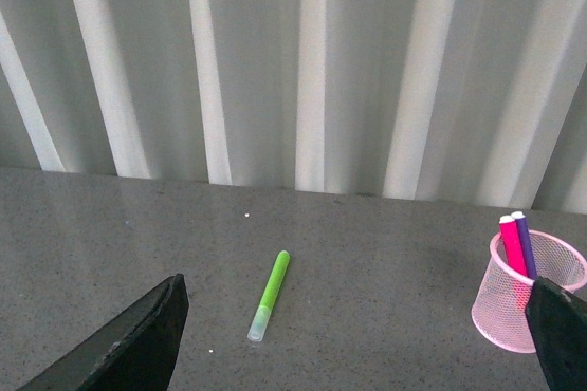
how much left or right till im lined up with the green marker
left 6.2 cm
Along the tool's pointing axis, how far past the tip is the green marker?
25.6 cm
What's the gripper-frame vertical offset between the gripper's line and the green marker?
down 25.3 cm
